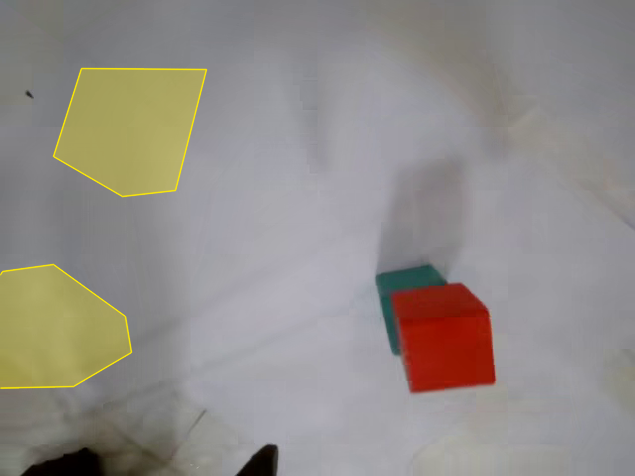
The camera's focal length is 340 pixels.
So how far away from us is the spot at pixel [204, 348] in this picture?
20.0 centimeters.
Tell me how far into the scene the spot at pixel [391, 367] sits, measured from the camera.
19.9 centimeters.
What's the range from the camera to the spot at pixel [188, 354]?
20.2 centimeters.
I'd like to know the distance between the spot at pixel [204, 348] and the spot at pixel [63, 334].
8.3 centimeters.
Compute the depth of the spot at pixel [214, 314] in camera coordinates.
19.2 centimeters.
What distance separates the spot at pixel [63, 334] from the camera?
20.1 centimeters.
